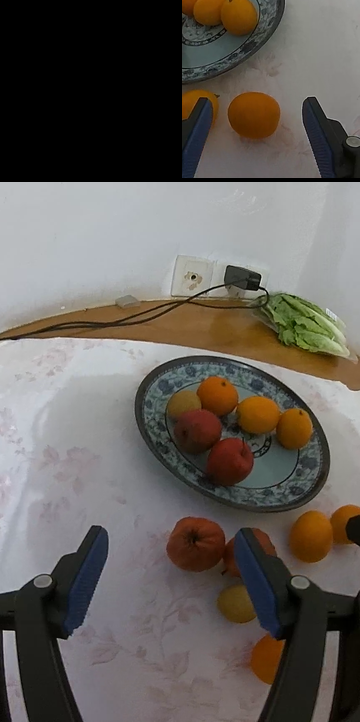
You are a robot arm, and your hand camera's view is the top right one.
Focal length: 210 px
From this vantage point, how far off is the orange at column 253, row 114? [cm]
Close to 12.9 cm.
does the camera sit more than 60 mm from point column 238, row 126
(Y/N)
Y.
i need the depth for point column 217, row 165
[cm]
14.2 cm.
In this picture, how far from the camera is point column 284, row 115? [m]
Roughly 0.153 m.
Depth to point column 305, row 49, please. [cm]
Somewhere near 17.8 cm.
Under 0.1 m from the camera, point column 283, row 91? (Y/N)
N.
